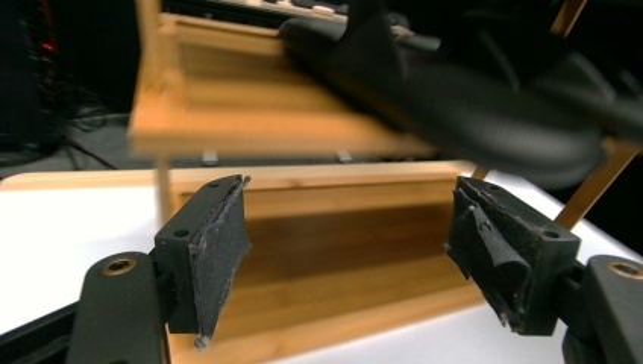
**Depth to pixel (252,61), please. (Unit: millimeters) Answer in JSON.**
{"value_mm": 230}

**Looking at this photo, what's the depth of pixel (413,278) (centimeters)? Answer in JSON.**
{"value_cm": 34.2}

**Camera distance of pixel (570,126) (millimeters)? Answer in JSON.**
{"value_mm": 153}

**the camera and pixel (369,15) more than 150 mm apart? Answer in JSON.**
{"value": true}

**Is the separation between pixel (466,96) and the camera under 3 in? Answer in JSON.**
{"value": false}

